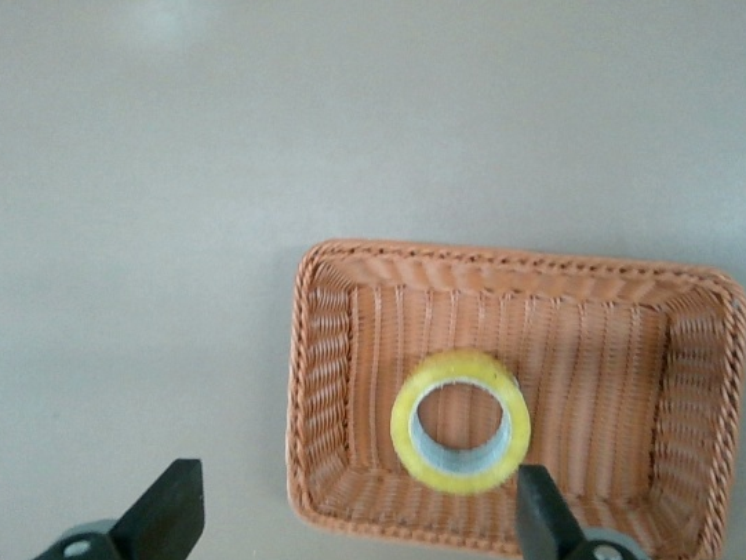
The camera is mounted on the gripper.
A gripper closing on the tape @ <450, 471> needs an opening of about one hundred eleven millimetres.
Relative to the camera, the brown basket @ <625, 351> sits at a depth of four hundred fifty-five millimetres.
